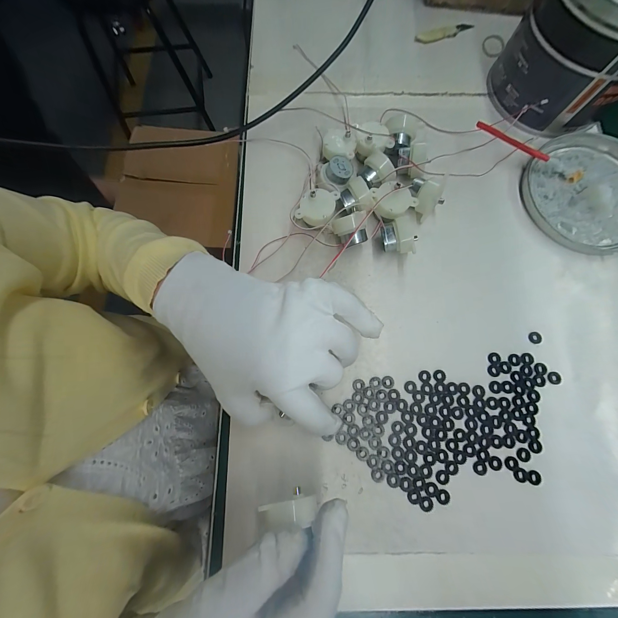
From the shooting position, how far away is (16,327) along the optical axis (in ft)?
0.548

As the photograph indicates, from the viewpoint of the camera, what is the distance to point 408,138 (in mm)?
270

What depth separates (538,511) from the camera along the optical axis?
0.704 ft

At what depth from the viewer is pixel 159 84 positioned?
114.7 centimetres

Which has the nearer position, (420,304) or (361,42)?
(420,304)

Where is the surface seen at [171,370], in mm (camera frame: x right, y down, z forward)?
(-145, 65, 289)

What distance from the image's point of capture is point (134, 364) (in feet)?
0.759

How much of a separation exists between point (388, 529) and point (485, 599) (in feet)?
0.269

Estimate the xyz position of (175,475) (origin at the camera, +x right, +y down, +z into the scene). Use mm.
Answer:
(-123, 153, 251)

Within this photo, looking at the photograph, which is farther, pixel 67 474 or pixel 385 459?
pixel 385 459

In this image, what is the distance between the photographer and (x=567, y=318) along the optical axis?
24.8 centimetres

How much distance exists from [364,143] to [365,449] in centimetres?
27.6

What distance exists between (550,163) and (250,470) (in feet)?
1.351

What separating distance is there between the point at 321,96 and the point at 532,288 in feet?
0.980

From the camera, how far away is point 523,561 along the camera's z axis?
207 mm

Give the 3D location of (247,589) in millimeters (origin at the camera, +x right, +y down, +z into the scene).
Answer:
(-32, 144, 140)

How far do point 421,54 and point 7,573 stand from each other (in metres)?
0.546

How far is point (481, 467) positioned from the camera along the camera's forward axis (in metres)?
0.220

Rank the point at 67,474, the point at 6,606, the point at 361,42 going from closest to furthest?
1. the point at 6,606
2. the point at 67,474
3. the point at 361,42

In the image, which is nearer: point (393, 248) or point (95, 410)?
point (95, 410)

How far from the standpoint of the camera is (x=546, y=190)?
11.04 inches

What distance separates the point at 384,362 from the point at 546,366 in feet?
0.462

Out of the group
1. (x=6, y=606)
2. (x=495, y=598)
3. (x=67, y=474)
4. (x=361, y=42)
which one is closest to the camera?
(x=6, y=606)
